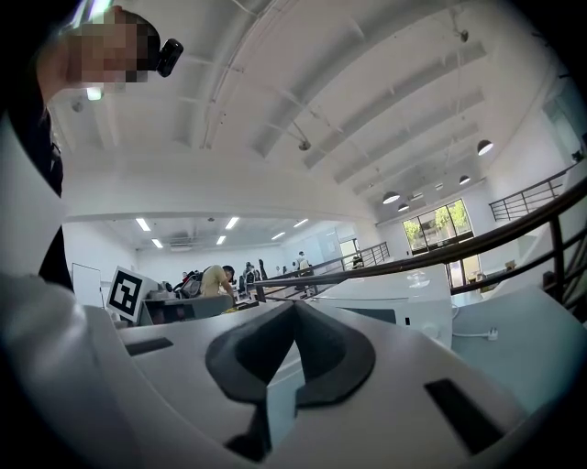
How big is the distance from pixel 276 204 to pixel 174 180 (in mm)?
1925

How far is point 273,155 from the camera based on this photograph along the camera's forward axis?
3045 mm

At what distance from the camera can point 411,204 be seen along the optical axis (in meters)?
4.860

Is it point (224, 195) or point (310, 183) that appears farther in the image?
point (310, 183)

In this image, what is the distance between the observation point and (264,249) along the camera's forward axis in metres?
5.730

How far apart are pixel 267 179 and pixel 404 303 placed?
3094mm

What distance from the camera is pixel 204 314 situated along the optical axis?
0.166 metres

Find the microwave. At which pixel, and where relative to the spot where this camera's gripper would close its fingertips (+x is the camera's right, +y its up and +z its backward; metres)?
(395, 298), offset (0.268, -0.117, -0.189)

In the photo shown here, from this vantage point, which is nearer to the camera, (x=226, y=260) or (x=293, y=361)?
(x=293, y=361)

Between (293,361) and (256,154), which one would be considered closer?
(293,361)

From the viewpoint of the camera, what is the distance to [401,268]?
64.7 cm

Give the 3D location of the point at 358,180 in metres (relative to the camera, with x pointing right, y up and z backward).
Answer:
(2.347, 1.962, -4.753)

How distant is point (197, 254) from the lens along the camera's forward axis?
16.217 ft

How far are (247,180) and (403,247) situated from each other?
21.333 ft

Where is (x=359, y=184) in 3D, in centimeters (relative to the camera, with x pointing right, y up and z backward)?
(253.1, 191.2, -498.9)

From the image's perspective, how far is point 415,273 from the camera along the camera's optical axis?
0.415 meters

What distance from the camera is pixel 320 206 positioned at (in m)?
3.816

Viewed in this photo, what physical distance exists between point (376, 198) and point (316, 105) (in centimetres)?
494.6
